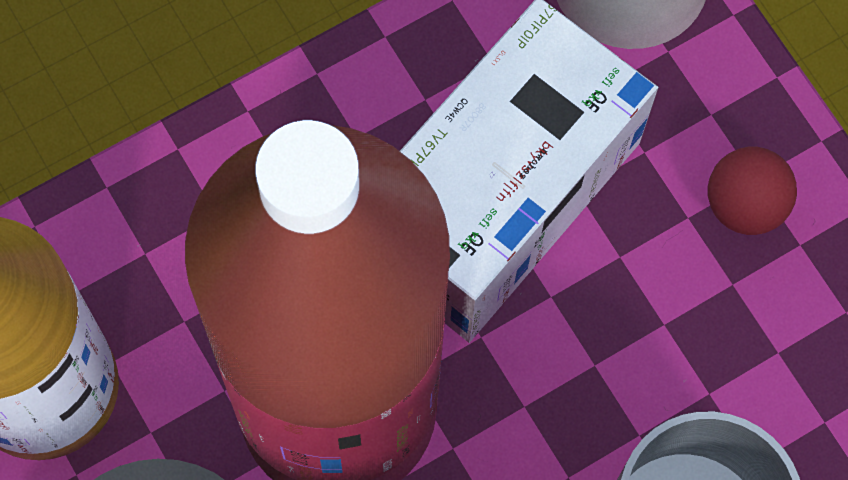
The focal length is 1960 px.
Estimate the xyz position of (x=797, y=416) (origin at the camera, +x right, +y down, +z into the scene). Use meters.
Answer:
(0.166, 0.079, 0.873)

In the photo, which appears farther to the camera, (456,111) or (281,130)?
(456,111)

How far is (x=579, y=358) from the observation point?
880 mm

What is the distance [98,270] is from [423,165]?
6.49 inches

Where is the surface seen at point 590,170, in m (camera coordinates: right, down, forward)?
(0.071, -0.030, 0.841)

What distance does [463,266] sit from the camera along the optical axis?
81.8 centimetres

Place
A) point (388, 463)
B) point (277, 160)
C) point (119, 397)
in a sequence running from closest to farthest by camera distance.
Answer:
point (277, 160)
point (388, 463)
point (119, 397)

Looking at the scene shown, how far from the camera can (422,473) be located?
0.863m

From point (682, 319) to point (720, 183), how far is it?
6.4cm

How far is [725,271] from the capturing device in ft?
2.931

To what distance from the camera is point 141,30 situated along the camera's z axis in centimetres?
163.3

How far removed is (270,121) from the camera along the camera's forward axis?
2.994 feet

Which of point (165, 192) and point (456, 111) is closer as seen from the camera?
point (456, 111)

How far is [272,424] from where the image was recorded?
72.6cm

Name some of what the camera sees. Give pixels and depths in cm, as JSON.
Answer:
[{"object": "ball", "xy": [752, 190], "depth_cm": 86.4}]

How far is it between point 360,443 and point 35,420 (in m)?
0.142

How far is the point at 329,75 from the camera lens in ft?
3.019

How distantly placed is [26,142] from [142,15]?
145 millimetres
